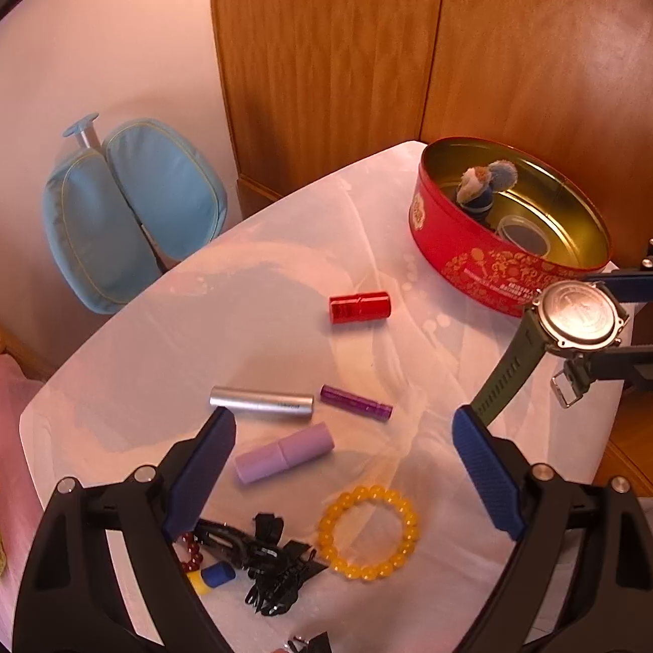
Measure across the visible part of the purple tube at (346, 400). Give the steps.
Real span ≈ 5.9 cm
Edges: (320, 392), (390, 415)
Span in the image = √((390 − 320)² + (415 − 392)²) = 74 px
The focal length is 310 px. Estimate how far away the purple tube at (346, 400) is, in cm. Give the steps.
Distance = focal length × real span ÷ span in the image = 310 × 5.9 ÷ 74 = 24.7 cm
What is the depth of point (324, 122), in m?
0.628
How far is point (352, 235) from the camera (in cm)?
34.8
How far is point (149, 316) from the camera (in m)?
0.284
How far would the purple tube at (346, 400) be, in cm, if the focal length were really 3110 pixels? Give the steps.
Distance = focal length × real span ÷ span in the image = 3110 × 5.9 ÷ 74 = 248.0 cm
